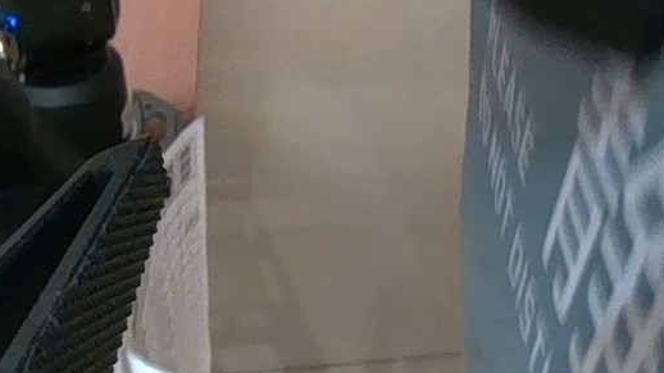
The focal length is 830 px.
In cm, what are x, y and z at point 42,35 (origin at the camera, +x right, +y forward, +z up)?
(-17.3, 52.0, 9.1)

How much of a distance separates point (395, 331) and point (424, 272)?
11.9 cm

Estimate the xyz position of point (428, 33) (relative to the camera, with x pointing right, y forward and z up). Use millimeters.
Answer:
(100, 848, 156)

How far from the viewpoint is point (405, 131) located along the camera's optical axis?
92.6cm

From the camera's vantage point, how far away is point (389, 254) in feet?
3.449

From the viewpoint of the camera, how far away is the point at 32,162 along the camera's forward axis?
27.4cm

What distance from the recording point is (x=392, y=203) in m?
0.995

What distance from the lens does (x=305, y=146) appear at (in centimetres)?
91.3

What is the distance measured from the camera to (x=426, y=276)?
3.596ft

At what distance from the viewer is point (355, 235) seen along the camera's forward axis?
40.11 inches

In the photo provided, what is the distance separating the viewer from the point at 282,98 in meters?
0.867

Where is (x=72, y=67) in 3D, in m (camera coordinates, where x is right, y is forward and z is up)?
(-0.167, 0.556, 0.077)

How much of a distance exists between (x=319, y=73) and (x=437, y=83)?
0.427 feet

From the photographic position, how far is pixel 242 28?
0.808m
